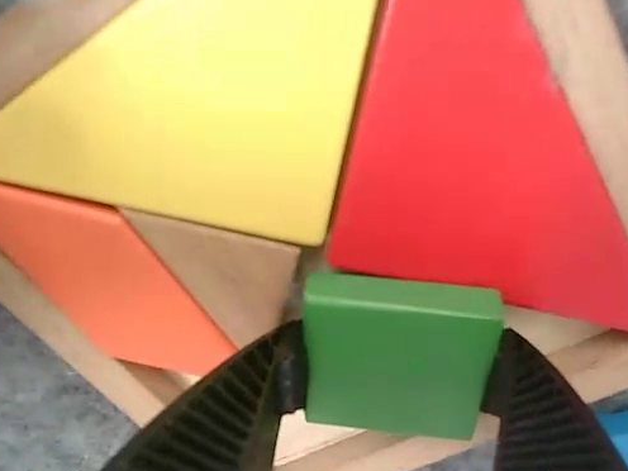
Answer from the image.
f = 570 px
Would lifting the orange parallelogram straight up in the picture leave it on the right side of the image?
no
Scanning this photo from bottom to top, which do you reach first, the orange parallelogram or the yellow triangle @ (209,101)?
the orange parallelogram
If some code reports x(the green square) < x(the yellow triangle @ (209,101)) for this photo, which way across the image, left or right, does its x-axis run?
left
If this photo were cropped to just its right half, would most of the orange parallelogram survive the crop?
no
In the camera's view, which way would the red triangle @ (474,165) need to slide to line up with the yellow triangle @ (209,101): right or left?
left
